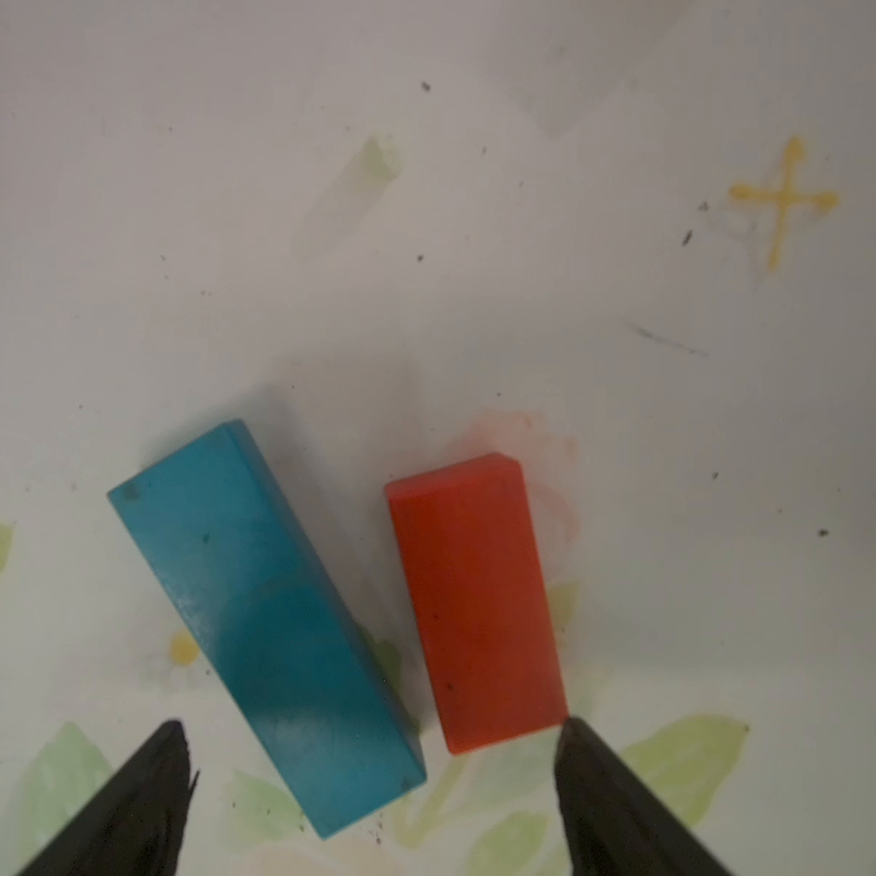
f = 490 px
What forward distance along the gripper's axis separates the fingertips from the red block at pixel (x=459, y=509)? -> approximately 2.7 cm
After going 1 cm forward, am I still short of the blue block at pixel (x=206, y=515)? -> yes
Compute the lateral displacement of the blue block at pixel (x=206, y=515) from the center of the fingertips. -> 3.5 cm left
For the red block at pixel (x=459, y=509), what's the left/right correction for the gripper? -> 1.8 cm right
